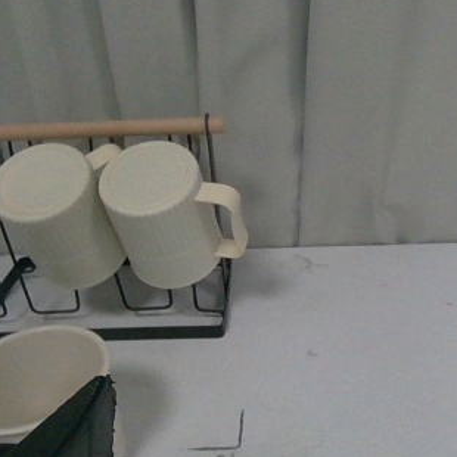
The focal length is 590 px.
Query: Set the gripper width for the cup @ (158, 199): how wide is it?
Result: ~87 millimetres.
